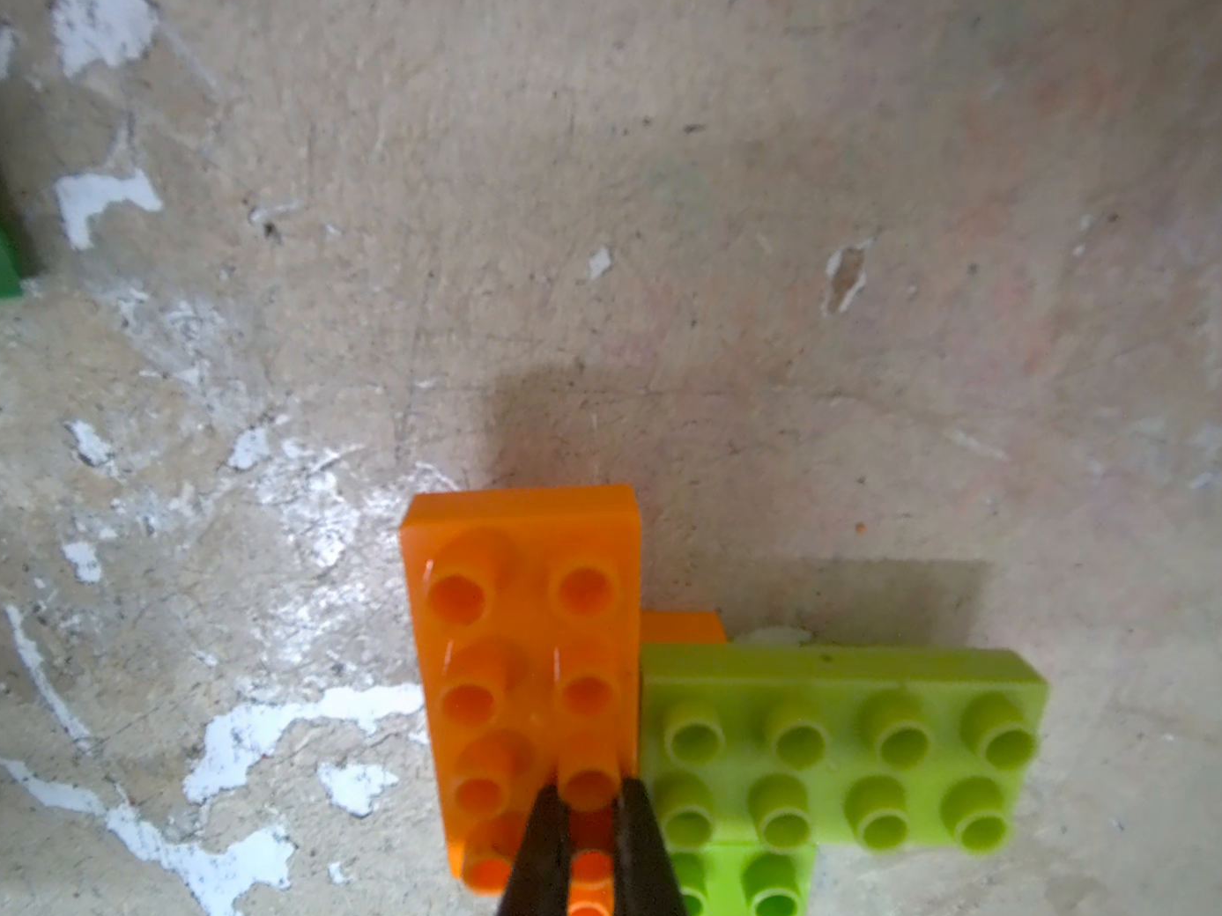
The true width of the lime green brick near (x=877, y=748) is 31 mm.
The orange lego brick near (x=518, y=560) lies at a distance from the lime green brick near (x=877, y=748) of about 62 mm.
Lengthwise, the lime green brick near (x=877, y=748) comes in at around 62 mm.
